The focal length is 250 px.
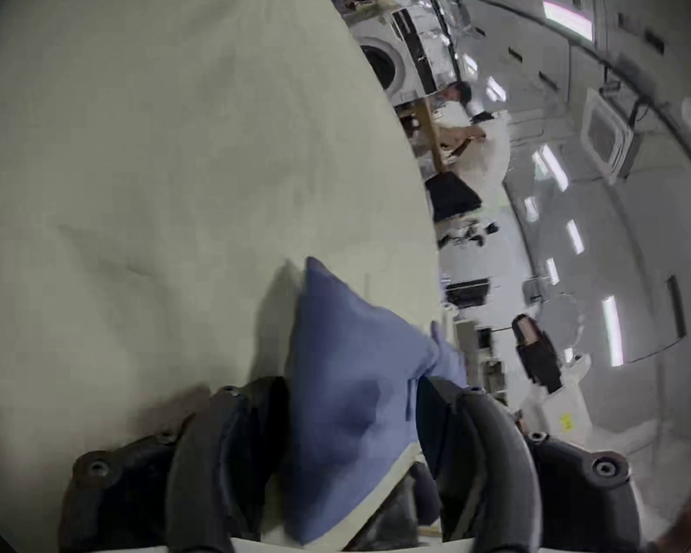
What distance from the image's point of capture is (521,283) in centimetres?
615.4

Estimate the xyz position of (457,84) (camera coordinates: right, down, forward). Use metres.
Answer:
(1.059, -1.817, 1.712)

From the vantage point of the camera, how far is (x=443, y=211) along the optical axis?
1.797m

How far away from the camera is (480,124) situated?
1497mm

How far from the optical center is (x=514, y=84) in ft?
15.513

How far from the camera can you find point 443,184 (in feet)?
5.546

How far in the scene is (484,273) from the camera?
4.767 m

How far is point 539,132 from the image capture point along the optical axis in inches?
184.91

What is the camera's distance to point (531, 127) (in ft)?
15.401

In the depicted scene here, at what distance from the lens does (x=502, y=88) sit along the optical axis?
16.395 feet
